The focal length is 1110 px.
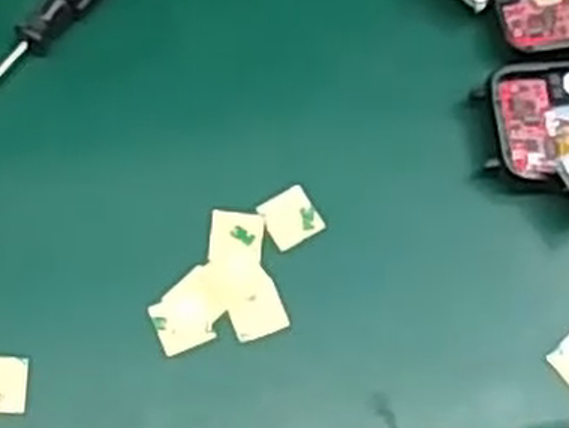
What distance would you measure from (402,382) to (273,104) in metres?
0.092

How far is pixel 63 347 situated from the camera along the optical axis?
0.313m

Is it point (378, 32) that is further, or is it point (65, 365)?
point (378, 32)

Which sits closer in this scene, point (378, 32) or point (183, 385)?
point (183, 385)

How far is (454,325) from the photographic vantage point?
0.324 m

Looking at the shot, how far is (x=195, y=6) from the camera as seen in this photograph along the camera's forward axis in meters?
0.348

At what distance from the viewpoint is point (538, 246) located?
331mm

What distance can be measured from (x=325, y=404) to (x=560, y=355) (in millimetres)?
69

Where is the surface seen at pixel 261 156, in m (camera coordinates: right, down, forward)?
(-0.007, -0.017, 0.334)

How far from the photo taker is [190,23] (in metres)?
0.346

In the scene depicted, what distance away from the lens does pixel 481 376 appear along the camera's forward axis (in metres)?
0.320

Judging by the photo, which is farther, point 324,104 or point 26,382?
point 324,104

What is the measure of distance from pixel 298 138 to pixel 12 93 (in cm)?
8.9

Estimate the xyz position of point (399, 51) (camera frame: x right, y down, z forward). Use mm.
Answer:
(35, -51, 348)

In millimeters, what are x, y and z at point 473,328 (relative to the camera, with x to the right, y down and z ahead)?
(54, 33, 324)

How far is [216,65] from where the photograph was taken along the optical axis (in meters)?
0.343

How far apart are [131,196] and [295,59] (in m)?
0.068

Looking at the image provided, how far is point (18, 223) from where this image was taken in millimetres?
324

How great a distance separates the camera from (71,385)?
1.014 feet

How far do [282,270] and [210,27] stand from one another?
3.19 inches

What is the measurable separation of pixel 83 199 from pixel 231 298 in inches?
2.11
